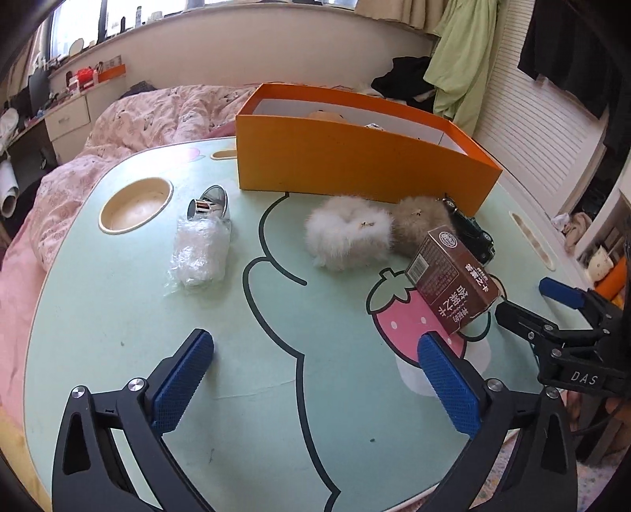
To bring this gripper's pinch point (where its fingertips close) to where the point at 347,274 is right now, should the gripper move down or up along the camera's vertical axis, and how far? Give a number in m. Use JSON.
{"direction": "up", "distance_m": 0.028}

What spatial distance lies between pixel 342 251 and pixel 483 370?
0.122 m

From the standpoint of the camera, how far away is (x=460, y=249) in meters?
0.122

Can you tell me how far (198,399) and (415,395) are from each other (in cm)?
11.1

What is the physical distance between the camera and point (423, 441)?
0.091 meters

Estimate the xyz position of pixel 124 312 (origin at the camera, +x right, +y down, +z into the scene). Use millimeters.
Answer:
(-115, 30, 113)

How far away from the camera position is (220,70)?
962 mm

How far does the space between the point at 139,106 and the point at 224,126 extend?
0.676m

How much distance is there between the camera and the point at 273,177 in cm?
18.5

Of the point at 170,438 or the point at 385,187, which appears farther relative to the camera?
the point at 385,187

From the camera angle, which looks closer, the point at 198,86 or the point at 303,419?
the point at 303,419

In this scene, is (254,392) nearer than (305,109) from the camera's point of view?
Yes

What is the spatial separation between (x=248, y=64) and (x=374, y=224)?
4.666 feet

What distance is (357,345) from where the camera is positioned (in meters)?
0.124

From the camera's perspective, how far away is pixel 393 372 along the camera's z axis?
4.57 inches

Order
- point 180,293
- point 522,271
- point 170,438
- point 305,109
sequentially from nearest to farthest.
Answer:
1. point 170,438
2. point 180,293
3. point 522,271
4. point 305,109

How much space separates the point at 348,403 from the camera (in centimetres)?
10.4

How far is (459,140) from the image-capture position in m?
0.230

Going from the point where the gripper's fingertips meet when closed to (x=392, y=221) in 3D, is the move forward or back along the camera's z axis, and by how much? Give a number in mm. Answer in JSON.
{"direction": "forward", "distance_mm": 19}

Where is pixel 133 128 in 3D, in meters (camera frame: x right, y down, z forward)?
(-0.634, -0.478, 0.574)

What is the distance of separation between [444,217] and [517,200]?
91.6cm

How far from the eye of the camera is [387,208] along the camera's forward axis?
0.204 meters

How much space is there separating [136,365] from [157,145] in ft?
2.416

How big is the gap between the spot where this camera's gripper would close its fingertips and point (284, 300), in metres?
0.023

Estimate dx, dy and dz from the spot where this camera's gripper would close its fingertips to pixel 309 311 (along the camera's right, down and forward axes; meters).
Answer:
(-0.002, -0.008, 0.003)

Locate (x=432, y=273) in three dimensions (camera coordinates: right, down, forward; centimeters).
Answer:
(7.1, 0.6, 13.4)

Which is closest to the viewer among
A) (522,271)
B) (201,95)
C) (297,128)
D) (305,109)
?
(297,128)
